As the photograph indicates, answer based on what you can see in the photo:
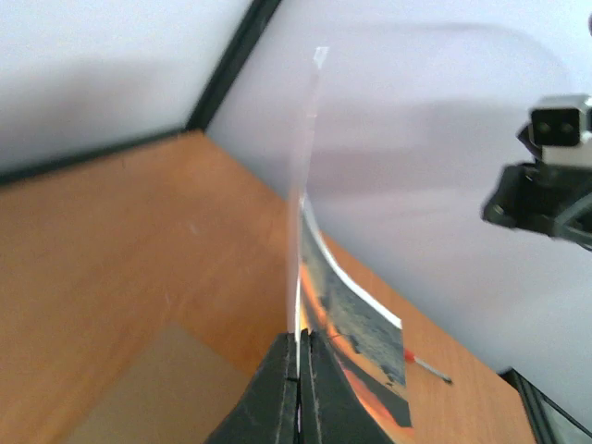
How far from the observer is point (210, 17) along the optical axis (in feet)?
1.52

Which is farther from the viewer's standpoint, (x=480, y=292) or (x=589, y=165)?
(x=480, y=292)

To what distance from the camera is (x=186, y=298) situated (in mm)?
345

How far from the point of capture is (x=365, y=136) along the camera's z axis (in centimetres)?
57.7

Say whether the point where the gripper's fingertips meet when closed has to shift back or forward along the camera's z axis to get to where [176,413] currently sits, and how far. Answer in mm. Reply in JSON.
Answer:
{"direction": "forward", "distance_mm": 168}

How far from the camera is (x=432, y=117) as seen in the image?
1.782 ft

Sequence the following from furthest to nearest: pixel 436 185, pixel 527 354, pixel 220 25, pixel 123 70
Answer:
pixel 527 354
pixel 436 185
pixel 220 25
pixel 123 70

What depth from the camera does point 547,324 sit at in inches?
24.12

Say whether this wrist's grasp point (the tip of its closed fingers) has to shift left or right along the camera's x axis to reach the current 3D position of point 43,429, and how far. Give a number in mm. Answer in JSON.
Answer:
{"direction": "left", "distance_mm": 149}

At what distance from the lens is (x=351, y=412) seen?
0.06 m

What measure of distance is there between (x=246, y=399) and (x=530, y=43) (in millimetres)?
598

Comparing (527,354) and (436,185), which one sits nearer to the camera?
(436,185)

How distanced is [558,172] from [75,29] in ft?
1.46

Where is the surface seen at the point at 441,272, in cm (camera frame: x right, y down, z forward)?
(25.8, 8.5, 62.5)

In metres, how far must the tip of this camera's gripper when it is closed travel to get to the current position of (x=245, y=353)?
0.26

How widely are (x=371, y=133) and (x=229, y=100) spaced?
9.66 inches

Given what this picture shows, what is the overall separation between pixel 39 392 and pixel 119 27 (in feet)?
1.03

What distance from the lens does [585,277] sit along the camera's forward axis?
56.9cm

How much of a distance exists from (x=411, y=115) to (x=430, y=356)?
361 millimetres

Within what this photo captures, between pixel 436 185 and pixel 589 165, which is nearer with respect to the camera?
pixel 589 165

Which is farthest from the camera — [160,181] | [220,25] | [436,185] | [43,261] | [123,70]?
[436,185]

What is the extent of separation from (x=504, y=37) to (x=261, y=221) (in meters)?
0.42

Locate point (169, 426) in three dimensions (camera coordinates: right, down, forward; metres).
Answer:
(-0.087, 0.144, 0.254)

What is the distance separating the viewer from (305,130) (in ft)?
1.97

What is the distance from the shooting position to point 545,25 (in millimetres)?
472

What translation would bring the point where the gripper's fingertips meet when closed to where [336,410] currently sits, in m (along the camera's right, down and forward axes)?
(0.005, -0.005, -0.038)

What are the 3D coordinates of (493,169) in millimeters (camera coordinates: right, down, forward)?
(305, -81, 546)
